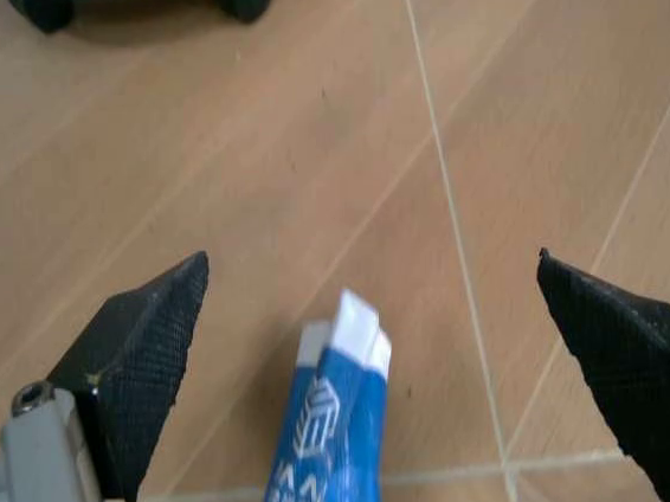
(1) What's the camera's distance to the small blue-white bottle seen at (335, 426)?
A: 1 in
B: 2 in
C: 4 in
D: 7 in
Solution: D: 7 in
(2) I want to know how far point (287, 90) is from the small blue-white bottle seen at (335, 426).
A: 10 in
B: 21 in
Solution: A: 10 in
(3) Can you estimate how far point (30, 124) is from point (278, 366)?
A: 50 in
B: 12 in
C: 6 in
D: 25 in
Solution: B: 12 in
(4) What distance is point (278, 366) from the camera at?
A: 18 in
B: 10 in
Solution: B: 10 in
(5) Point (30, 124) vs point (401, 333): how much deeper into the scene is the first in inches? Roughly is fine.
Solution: 4 in
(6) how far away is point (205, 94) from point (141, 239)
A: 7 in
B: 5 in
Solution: B: 5 in
